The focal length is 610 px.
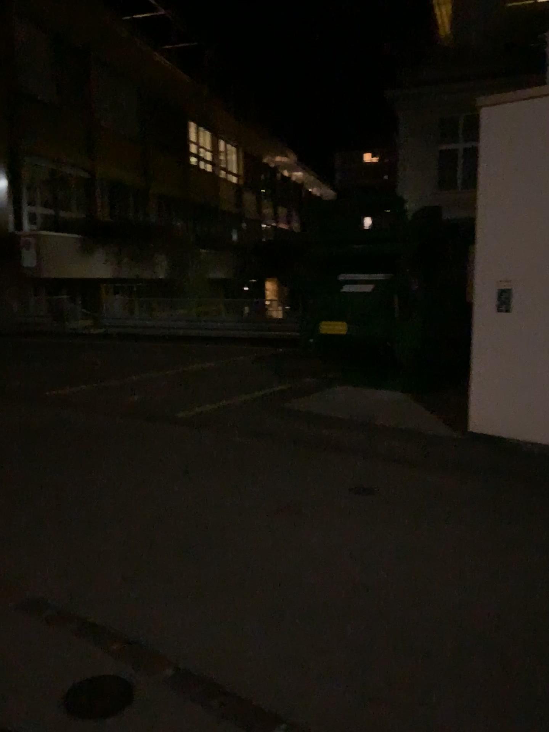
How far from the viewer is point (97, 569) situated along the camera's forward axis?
3.43m

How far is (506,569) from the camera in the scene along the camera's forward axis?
3535mm

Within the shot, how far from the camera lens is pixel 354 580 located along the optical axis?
132 inches

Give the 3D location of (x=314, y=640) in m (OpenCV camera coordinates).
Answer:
(0.19, 1.28, 2.77)

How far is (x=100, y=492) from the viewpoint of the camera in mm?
4684

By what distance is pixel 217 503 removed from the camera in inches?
177

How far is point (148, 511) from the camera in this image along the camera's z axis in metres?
4.30

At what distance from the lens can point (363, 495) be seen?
476 cm

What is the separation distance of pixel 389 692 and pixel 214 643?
0.78 meters

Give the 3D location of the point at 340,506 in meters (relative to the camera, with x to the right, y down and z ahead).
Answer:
(0.49, 1.09, 4.50)

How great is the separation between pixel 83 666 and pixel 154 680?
324 millimetres

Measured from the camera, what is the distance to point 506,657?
8.83ft

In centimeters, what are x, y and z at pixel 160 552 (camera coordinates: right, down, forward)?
(-68, 116, 367)

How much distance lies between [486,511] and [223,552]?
6.58 ft

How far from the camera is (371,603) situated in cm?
311
